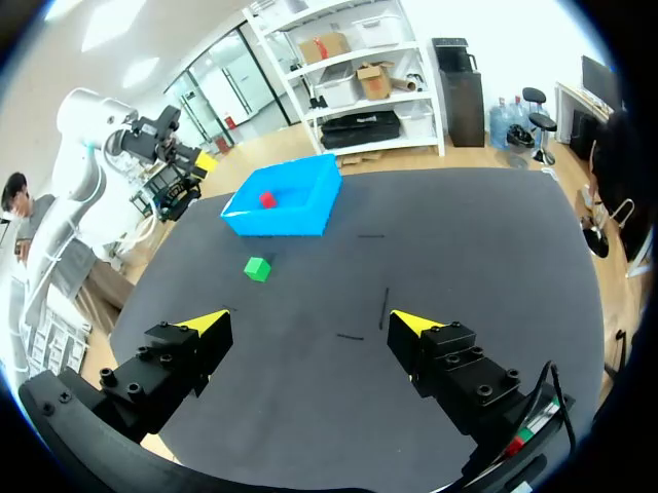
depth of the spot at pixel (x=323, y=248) 0.369 metres
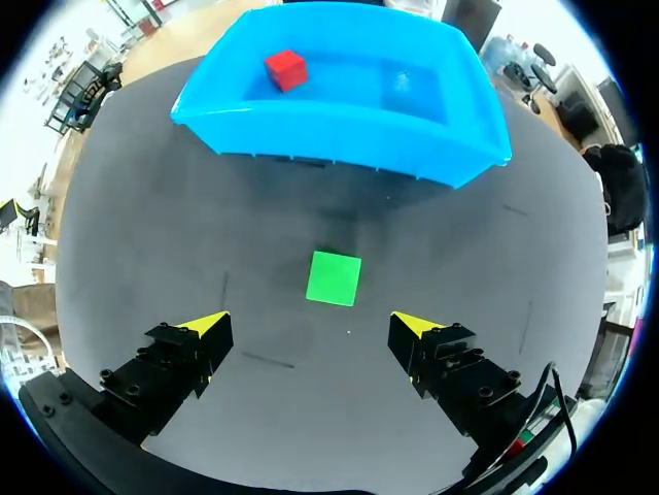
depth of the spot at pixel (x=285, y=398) 0.148 metres
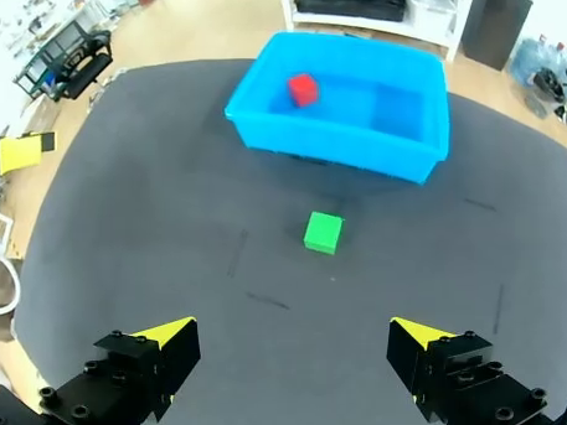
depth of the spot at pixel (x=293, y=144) 0.283 metres
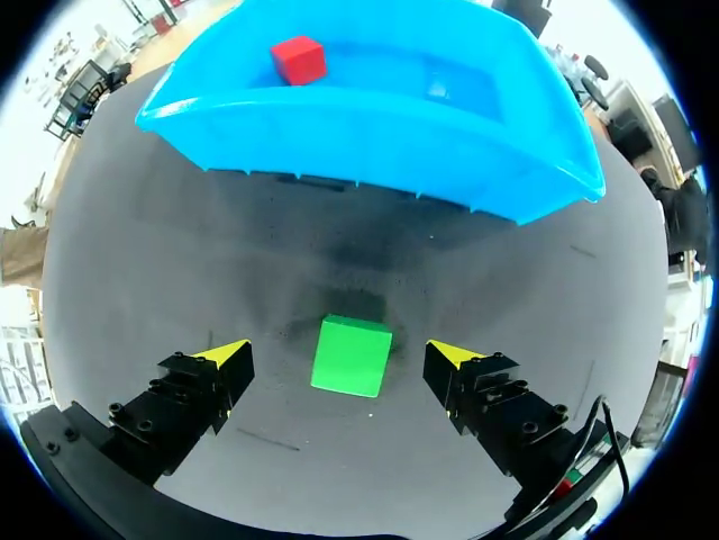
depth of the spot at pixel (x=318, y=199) 0.131 metres
